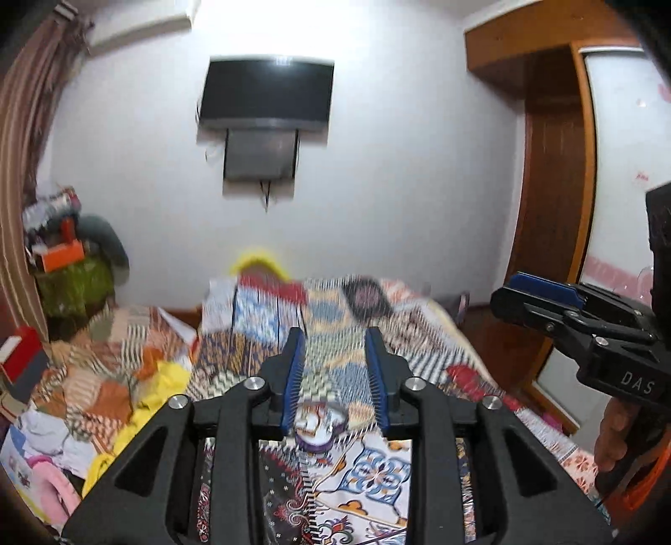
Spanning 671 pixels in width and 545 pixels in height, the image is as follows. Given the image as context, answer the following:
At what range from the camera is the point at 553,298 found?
0.407 feet

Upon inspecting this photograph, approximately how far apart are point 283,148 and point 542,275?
2.042m

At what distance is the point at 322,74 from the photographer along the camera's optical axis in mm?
1168

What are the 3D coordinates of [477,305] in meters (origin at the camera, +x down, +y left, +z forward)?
(0.336, -1.340, 2.175)

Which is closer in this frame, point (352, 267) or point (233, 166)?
point (233, 166)

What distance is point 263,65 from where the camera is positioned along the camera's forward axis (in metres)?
1.069

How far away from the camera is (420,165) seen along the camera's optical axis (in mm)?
1568

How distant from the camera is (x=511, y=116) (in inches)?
62.83

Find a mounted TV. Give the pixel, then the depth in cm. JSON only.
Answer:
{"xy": [268, 91], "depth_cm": 113.6}

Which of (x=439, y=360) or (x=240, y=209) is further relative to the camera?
(x=240, y=209)

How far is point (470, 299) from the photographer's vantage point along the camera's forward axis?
211.7cm

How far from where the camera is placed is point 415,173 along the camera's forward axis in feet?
5.180

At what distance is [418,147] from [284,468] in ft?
5.821

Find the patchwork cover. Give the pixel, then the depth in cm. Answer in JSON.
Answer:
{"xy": [369, 318], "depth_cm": 85.5}

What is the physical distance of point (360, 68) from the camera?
125.0 centimetres

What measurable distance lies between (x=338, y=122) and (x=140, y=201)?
51.01 inches

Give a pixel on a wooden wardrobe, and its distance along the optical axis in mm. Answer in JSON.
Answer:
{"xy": [548, 210], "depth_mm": 1470}

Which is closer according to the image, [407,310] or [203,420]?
[203,420]

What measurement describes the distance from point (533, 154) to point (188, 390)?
260.3 cm

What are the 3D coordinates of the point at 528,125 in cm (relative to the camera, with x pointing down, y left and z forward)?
(-127.5, -169.2, 152.6)

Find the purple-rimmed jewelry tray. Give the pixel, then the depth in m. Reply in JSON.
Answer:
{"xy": [321, 424], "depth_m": 0.381}
